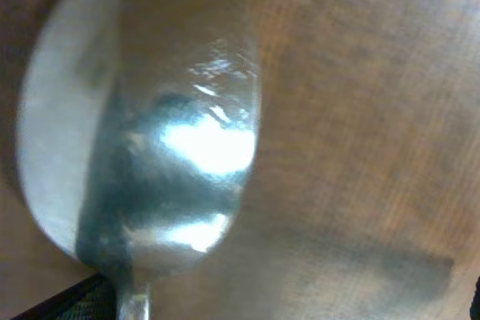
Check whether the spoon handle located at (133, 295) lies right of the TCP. No.
